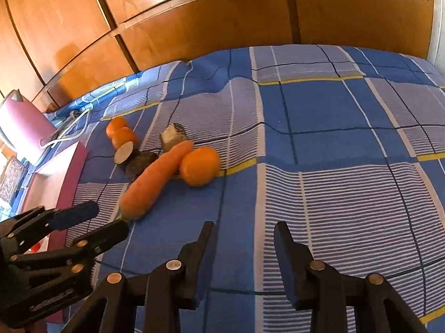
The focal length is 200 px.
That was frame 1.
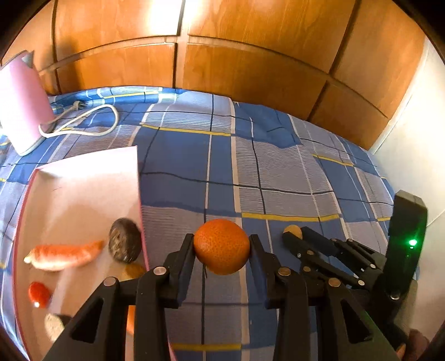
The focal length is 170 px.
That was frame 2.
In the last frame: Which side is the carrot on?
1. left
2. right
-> 1
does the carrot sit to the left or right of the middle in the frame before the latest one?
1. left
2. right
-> 1
